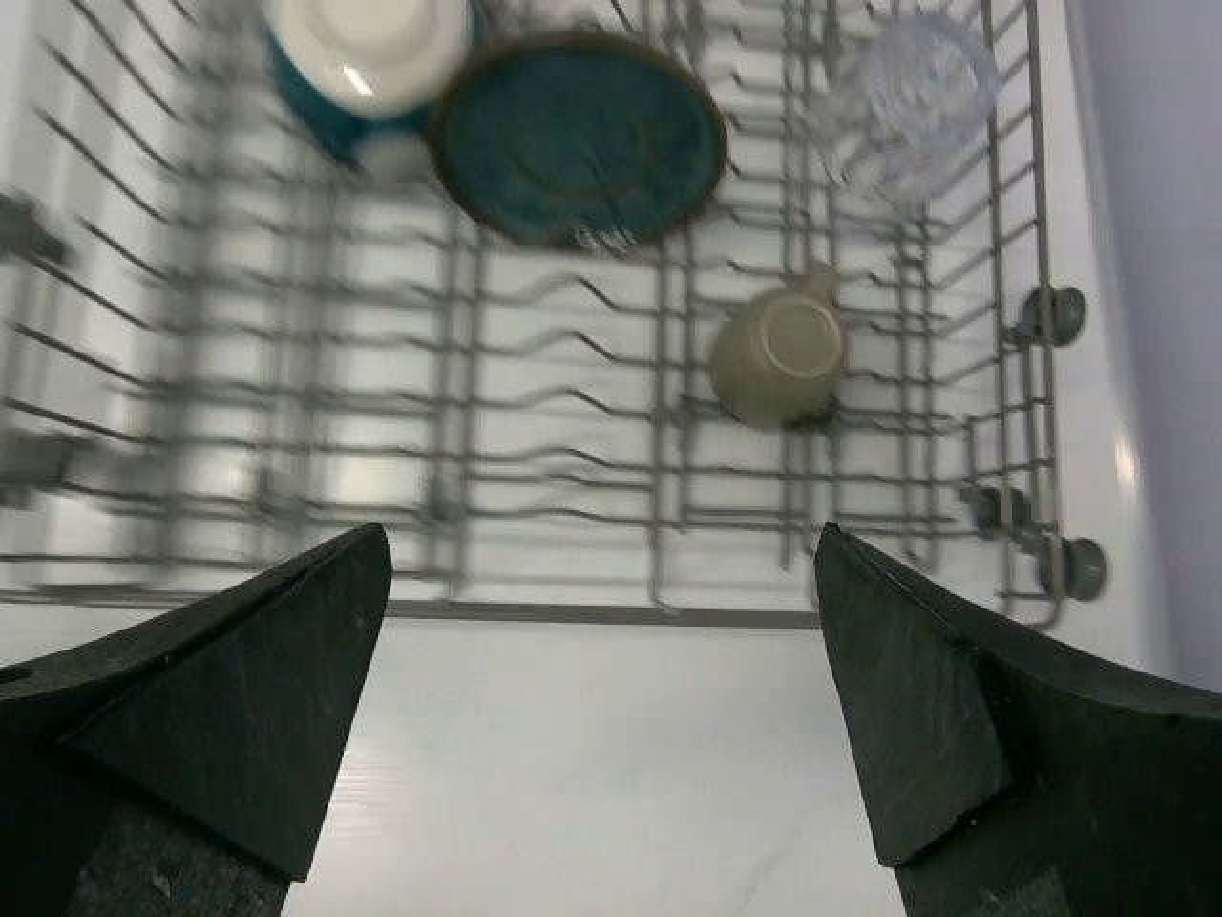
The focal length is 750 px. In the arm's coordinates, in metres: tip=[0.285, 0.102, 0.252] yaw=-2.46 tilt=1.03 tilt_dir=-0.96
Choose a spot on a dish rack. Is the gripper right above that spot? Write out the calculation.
Dish rack: pixel (270, 352)
Where the gripper would land: (565, 563)
Gap right in the image ~ -0.152 m
Gap up in the image ~ 0.106 m
Image right, in the arm's axes = (cos(yaw), sin(yaw)) = (cos(-2.46), sin(-2.46)) = (-0.777, -0.630)
Image up, in the arm's axes = (-sin(yaw), cos(yaw)) = (0.630, -0.777)
Move = gap right * image right + gap up * image up = -0.152 * (-0.777, -0.630) + 0.106 * (0.630, -0.777) = (0.185, 0.013) m
New position = tip + move = (0.285, 0.102) + (0.185, 0.013) = (0.470, 0.115) m
Distance to move = sqrt(0.185**2 + 0.013**2) = 0.185 m
Lined up (within 0.02 m)? 0.185 >= 0.02, so no
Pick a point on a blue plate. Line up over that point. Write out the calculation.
Blue plate: pixel (569, 138)
Where the gripper would land: (565, 563)
Gap right in the image ~ -0.003 m
Gap up in the image ~ 0.196 m
Image right, in the arm's axes = (cos(yaw), sin(yaw)) = (cos(-2.46), sin(-2.46)) = (-0.777, -0.630)
Image up, in the arm's axes = (-sin(yaw), cos(yaw)) = (0.630, -0.777)
Move = gap right * image right + gap up * image up = -0.003 * (-0.777, -0.630) + 0.196 * (0.630, -0.777) = (0.126, -0.150) m
New position = tip + move = (0.285, 0.102) + (0.126, -0.150) = (0.411, -0.048) m
Distance to move = sqrt(0.126**2 + (-0.150)**2) = 0.196 m
Lined up to begin with (within 0.02 m)? 0.196 >= 0.02, so no
